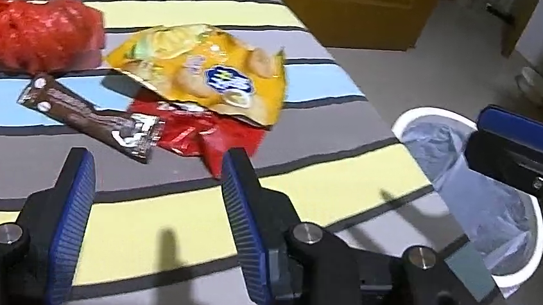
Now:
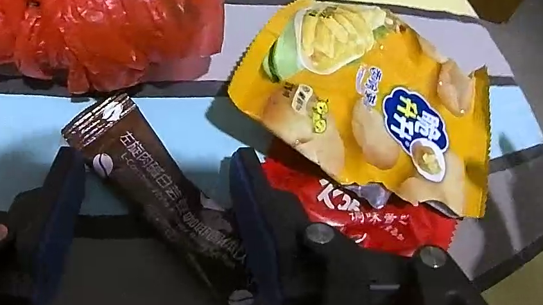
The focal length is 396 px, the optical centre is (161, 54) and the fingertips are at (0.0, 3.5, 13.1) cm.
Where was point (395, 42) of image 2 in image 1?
[214, 41]
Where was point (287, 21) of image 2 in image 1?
[143, 35]
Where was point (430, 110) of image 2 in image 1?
[242, 76]
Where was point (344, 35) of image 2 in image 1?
[177, 39]
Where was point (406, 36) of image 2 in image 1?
[222, 37]
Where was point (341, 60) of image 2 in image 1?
[176, 52]
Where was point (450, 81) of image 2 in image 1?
[259, 60]
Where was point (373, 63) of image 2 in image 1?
[198, 53]
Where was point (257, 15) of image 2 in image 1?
[129, 35]
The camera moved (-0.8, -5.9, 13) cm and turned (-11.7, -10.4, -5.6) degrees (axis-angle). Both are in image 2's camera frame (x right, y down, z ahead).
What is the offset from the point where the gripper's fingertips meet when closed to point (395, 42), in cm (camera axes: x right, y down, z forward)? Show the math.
In image 1: (214, 41)
Lens distortion: too large to triangulate
Estimated depth ~ 15.6 cm
Right of the camera ~ 10.6 cm
Down from the camera ~ -0.6 cm
Offset = (right, down, depth) - fingertips = (10.6, -0.6, 15.6) - (0.0, 3.5, 13.1) = (10.6, -4.1, 2.5) cm
Between the fingers? no
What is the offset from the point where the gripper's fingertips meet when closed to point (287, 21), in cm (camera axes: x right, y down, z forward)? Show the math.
In image 1: (143, 35)
Lens distortion: small
Without the rotation = (143, 35) rotated by (11.7, 10.4, 5.6) degrees = (222, -47)
Shift in y = -47 - 21 = -68 px
Pixels from centre = -47 - 54 = -101 px
Depth = (focal length * move down - pixels from centre * move ahead) / shift = (396 * (-5.9) - (-101) * 13) / (-68) = (-2336.4 - (-1313)) / (-68) = -1023.4 / (-68) = 15.0 cm
Right of the camera ~ 5.0 cm
Down from the camera ~ -1.3 cm
Offset = (right, down, depth) - fingertips = (5.0, -1.3, 15.0) - (0.0, 3.5, 13.1) = (5.0, -4.8, 1.9) cm
Between the fingers? no
